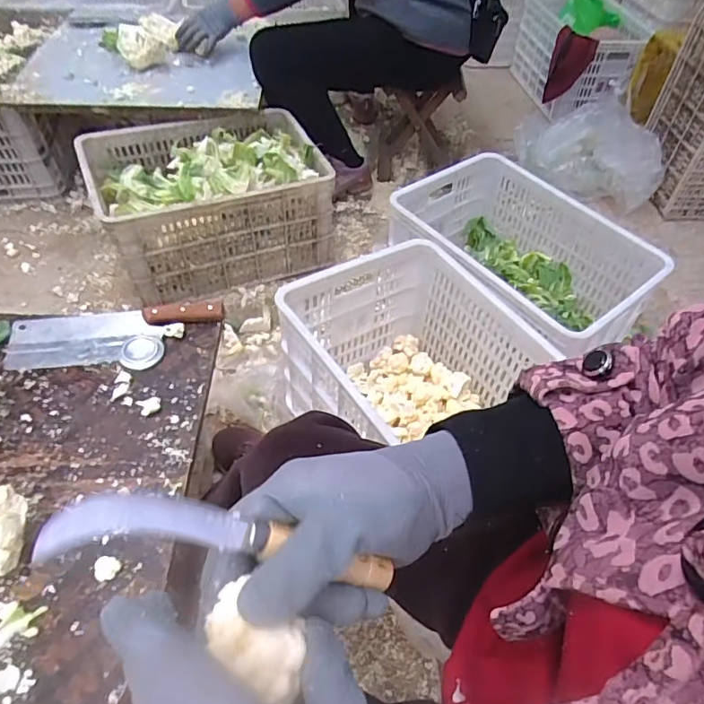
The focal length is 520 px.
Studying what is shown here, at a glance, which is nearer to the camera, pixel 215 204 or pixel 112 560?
pixel 112 560

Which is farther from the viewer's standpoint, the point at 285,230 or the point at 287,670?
the point at 285,230

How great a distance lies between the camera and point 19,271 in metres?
1.447

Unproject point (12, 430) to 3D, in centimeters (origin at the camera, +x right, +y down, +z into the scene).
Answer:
(-45.4, 10.7, 74.3)

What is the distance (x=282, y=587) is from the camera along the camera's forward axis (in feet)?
0.830

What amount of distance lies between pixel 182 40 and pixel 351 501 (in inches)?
68.71

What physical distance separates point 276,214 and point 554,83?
1386mm

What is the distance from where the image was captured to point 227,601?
257 mm

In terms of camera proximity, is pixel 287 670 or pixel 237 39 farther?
pixel 237 39

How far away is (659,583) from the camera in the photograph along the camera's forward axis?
22.4cm

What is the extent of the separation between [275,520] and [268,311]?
104.1 cm

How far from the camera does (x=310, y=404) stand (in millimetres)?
1008

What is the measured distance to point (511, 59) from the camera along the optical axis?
98.81 inches

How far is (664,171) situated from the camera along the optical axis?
61.67 inches

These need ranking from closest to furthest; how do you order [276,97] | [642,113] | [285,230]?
[285,230]
[276,97]
[642,113]

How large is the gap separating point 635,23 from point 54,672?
111.98 inches

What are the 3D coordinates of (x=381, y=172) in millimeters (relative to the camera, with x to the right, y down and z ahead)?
(107, -601, 1769)

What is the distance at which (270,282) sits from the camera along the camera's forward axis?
1.410 meters

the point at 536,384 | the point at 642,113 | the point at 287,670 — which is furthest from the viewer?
the point at 642,113

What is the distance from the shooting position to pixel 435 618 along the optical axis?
49.7cm

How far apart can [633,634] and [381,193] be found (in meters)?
1.662

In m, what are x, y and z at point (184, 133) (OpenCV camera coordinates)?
(-0.437, -0.577, 1.448)

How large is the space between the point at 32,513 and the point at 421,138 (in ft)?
5.417
